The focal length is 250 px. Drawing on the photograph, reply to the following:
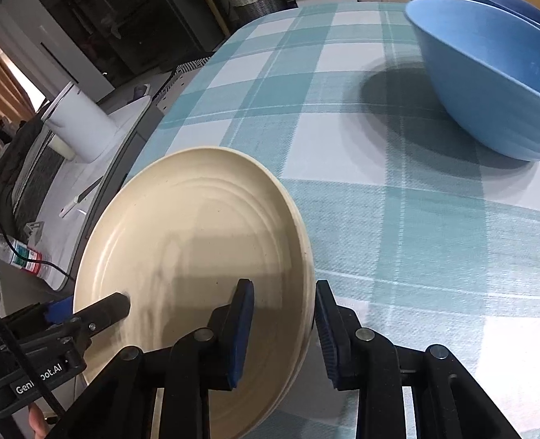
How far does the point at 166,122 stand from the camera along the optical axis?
29.4cm

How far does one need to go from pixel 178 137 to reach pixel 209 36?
1.738 m

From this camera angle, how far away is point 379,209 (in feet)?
0.477

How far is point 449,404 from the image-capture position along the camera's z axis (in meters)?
0.039

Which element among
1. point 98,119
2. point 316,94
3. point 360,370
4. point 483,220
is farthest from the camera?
point 98,119

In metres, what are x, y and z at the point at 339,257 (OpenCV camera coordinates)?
(0.041, 0.022, 0.142)

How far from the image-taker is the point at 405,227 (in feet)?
0.442

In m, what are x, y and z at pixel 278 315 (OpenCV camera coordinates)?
(0.004, 0.049, 0.121)

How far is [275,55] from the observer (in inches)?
11.16

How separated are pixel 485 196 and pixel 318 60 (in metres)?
0.227

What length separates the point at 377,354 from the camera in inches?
2.52

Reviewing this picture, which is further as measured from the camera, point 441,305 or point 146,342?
point 146,342

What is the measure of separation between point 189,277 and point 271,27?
426 millimetres

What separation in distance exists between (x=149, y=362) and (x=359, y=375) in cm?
6.8

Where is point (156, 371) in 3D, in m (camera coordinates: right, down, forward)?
(-0.038, 0.049, 0.064)

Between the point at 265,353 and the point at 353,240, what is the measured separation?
81mm

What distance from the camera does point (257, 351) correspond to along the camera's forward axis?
116mm

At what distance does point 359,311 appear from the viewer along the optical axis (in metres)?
0.124

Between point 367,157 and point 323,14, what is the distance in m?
0.349

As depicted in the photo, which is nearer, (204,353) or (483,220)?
(204,353)

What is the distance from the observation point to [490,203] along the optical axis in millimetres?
117

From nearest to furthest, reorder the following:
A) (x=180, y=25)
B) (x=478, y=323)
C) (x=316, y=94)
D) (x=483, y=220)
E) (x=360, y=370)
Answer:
(x=360, y=370) < (x=478, y=323) < (x=483, y=220) < (x=316, y=94) < (x=180, y=25)

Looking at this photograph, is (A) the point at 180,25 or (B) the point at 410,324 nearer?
(B) the point at 410,324
